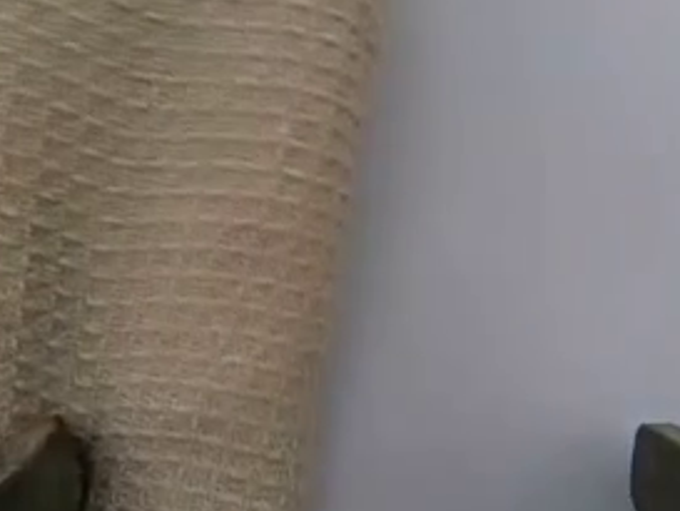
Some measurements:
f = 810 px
By my estimate, the surface at <170, 387> is 104 mm from the camera.
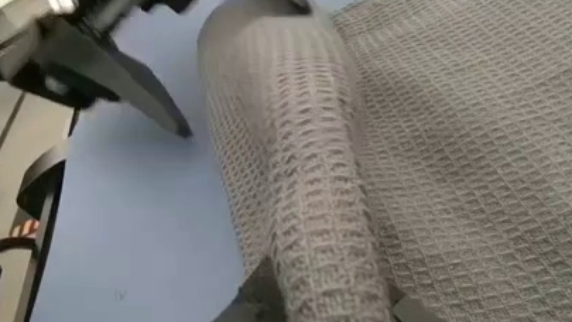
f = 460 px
By my estimate, the surface at <219, 259> is 152 mm from the camera.
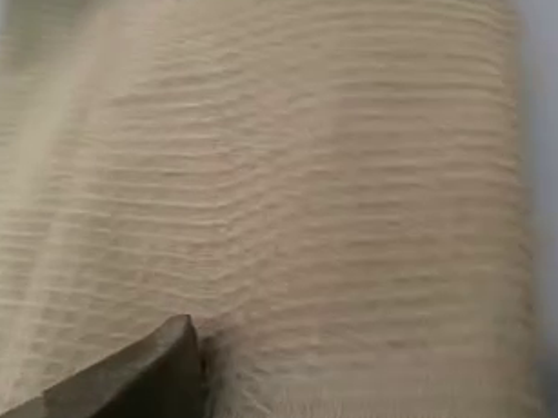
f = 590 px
By my estimate, the surface at <175, 218> is 130 mm from the camera.
